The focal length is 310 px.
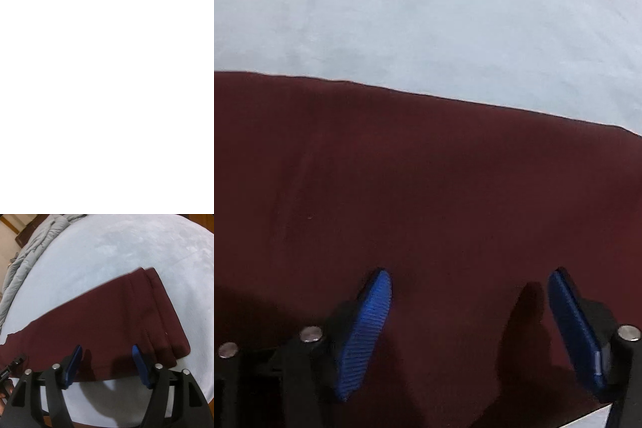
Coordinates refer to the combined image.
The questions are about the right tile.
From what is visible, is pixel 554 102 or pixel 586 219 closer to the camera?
pixel 586 219

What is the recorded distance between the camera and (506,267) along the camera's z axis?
0.424 feet

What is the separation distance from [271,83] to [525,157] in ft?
0.483

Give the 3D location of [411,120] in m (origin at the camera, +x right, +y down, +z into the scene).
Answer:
(-0.009, -0.046, 0.148)

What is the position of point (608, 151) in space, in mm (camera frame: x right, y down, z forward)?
(112, -38, 166)

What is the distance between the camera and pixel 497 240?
0.132 meters

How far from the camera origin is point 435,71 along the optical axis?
179 mm

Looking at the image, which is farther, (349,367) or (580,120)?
(580,120)

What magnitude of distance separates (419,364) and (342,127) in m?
0.111

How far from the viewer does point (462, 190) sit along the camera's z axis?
0.138m

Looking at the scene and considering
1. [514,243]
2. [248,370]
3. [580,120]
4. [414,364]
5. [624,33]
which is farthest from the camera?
[624,33]

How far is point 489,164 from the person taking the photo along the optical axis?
0.146 m

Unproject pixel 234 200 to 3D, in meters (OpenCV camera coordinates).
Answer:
(-0.089, -0.005, 0.121)

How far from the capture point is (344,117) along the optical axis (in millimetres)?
143

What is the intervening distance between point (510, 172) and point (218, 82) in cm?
17.9

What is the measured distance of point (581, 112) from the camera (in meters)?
0.190

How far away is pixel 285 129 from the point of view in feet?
0.450

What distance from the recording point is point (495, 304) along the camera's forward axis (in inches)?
4.85

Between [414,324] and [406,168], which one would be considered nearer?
[414,324]

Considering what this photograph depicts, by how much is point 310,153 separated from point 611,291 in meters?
0.161

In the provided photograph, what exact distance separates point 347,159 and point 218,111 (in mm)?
88

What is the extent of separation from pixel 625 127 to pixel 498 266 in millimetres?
163

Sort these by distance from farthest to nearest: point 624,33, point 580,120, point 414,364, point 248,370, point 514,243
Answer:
point 624,33
point 580,120
point 514,243
point 414,364
point 248,370
